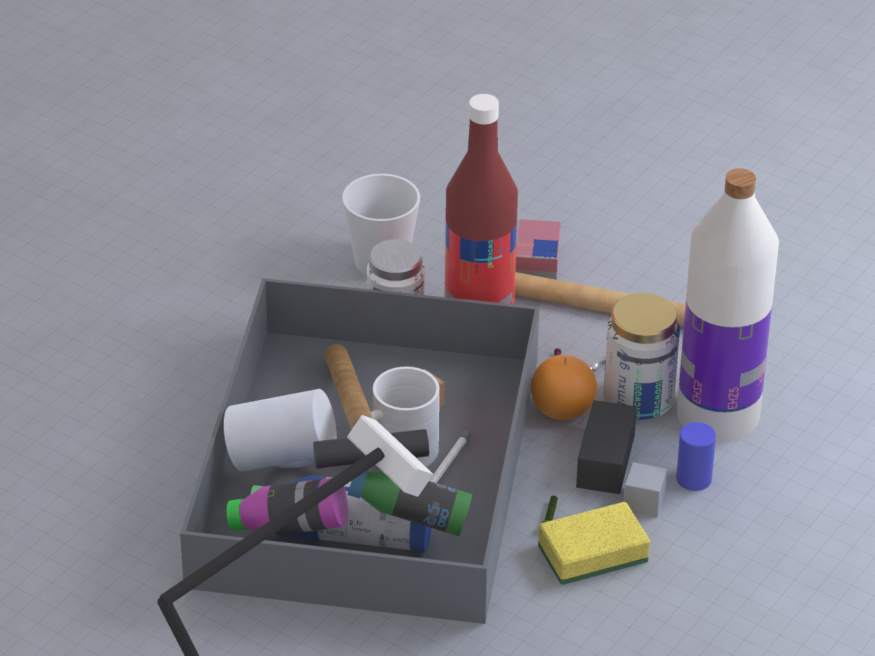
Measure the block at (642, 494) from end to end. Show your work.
True size ~ 4.9 cm
Endpoints: (639, 513), (649, 465)
Size in pixels = sqrt((649 - 639)**2 + (513 - 465)**2) = 49 px
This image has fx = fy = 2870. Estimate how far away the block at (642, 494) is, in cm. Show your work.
Depth = focal length * true size / size in pixels = 2870 * 4.9 / 49 = 287.0 cm
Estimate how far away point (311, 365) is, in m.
3.087
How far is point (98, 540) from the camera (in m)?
2.882
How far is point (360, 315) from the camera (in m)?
3.093
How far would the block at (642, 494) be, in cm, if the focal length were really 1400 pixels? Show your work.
Depth = focal length * true size / size in pixels = 1400 * 4.9 / 49 = 140.0 cm
